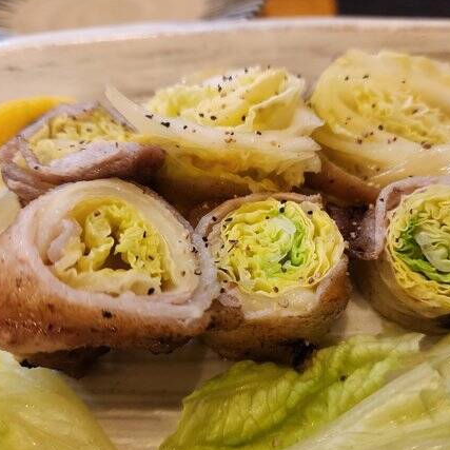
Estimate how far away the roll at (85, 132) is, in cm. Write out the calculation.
Edges: (29, 147), (121, 120)
Physical size ≈ 3.9 cm
Apparent size = √((121 - 29)² + (147 - 120)²) = 96 px
Focal length ≈ 450 px
Distance = focal length × physical size / apparent size = 450 × 3.9 / 96 = 18.3 cm
